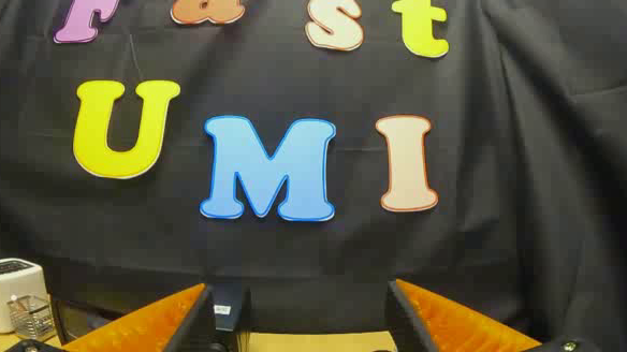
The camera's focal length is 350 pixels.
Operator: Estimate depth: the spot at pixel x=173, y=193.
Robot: 83.3 centimeters
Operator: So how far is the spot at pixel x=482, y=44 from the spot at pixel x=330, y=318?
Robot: 108.1 centimeters
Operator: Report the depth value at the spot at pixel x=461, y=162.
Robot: 92.7 centimeters
